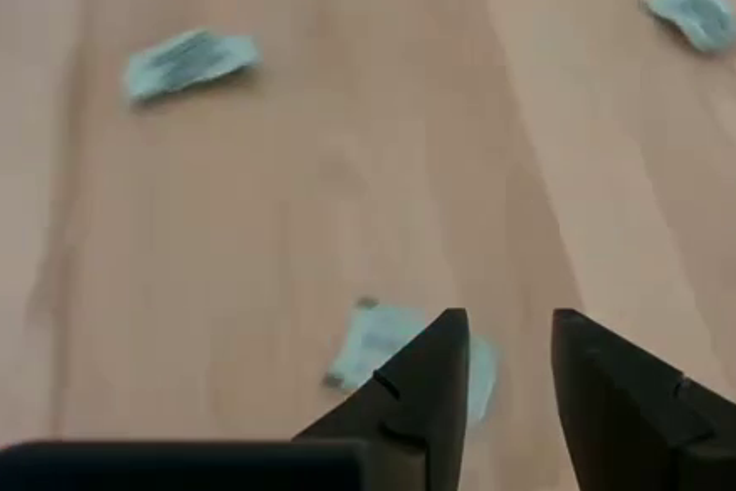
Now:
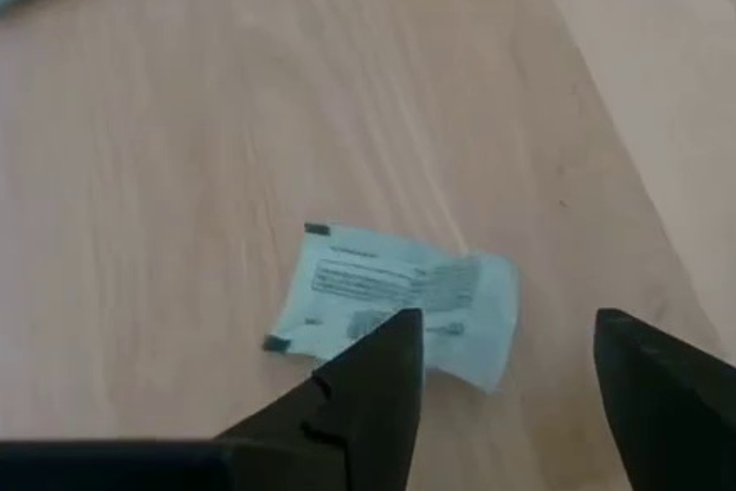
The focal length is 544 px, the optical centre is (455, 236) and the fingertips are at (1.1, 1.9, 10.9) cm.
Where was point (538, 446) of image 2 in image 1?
[499, 467]
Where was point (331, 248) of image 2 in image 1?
[375, 319]
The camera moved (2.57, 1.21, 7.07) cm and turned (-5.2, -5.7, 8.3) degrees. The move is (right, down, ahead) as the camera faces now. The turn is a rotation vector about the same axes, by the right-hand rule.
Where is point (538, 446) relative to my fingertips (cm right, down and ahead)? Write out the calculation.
Match in image 1: (499, 467)
Lens distortion: small
Without the rotation = (499, 467) rotated by (5.2, 5.7, -8.3) degrees = (581, 402)
Shift in y = 402 − 446 = -44 px
Pixels from centre = 402 − 236 = 166 px
Depth = (focal length × move down − pixels from centre × move ahead) ÷ shift = (544 × 1.21 − 166 × 7.07) ÷ (-44) = (658.24 − 1173.62) ÷ (-44) = -515.38 ÷ (-44) = 11.7 cm
Right of the camera = (x − centre x) × depth ÷ focal length = (538 − 455) × 11.7 ÷ 544 = 1.8 cm
Down from the camera = (y − centre y) × depth ÷ focal length = (446 − 236) × 11.7 ÷ 544 = 4.5 cm
Offset = (right, down, depth) − fingertips = (1.8, 4.5, 11.7) − (1.1, 1.9, 10.9) = (0.7, 2.6, 0.8) cm
If I closed now, would that point be between the fingertips? no
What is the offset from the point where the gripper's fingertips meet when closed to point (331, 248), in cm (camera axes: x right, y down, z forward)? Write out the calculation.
Match in image 1: (375, 319)
Lens distortion: small
Without the rotation = (375, 319) rotated by (5.2, 5.7, -8.3) degrees = (439, 275)
Shift in x = 439 − 331 = 108 px
Pixels from centre = 439 − 455 = -16 px
Depth = (focal length × move right − pixels from centre × move ahead) ÷ shift = (544 × 2.57 − (-16) × 7.07) ÷ 108 = (1398.08 − (-113.12)) ÷ 108 = 1511.2 ÷ 108 = 14.0 cm
Right of the camera = (x − centre x) × depth ÷ focal length = (331 − 455) × 14.0 ÷ 544 = -3.2 cm
Down from the camera = (y − centre y) × depth ÷ focal length = (248 − 236) × 14.0 ÷ 544 = 0.3 cm
Offset = (right, down, depth) − fingertips = (-3.2, 0.3, 14.0) − (1.1, 1.9, 10.9) = (-4.3, -1.6, 3.1) cm
If I closed now, would that point be between the fingertips? no
